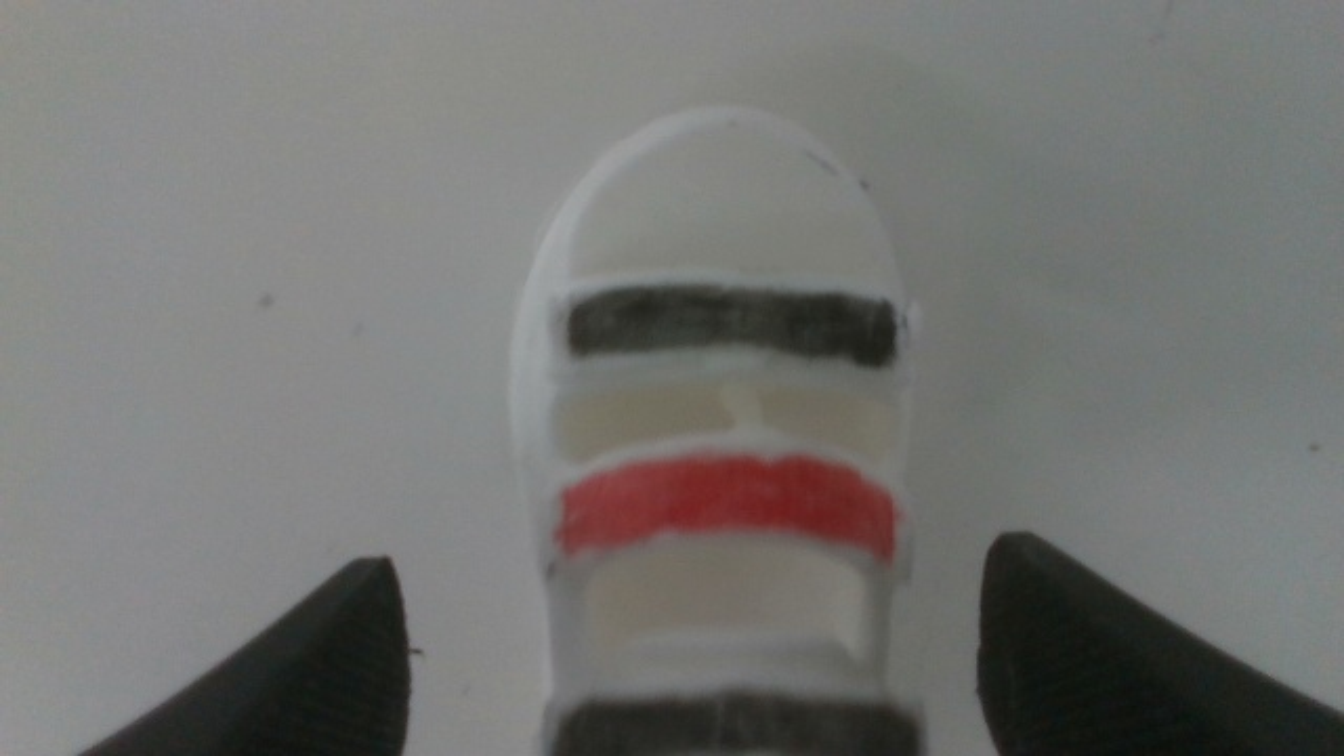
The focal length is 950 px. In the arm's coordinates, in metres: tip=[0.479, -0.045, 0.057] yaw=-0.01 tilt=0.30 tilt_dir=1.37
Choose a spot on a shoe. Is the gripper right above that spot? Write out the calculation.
Shoe: pixel (723, 505)
Where the gripper would land: (712, 611)
Offset right in the image ~ 0.001 m
Offset up in the image ~ 0.017 m
Image right, in the arm's axes = (cos(yaw), sin(yaw)) = (cos(-0.01), sin(-0.01)) = (1.000, -0.010)
Image up, in the arm's axes = (-sin(yaw), cos(yaw)) = (0.010, 1.000)
Move = offset right * image right + offset up * image up = 0.001 * (1.000, -0.010) + 0.017 * (0.010, 1.000) = (0.001, 0.017) m
Goal = tip + move = (0.479, -0.045) + (0.001, 0.017) = (0.480, -0.028) m
Distance to move = sqrt(0.001**2 + 0.017**2) = 0.017 m
Lined up (within 0.02 m)? 0.017 < 0.02, so yes
